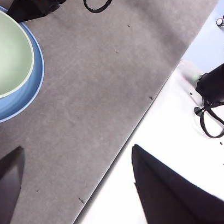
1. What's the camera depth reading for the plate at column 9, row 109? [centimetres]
30.6 cm
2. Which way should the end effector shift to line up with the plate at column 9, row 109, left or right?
left
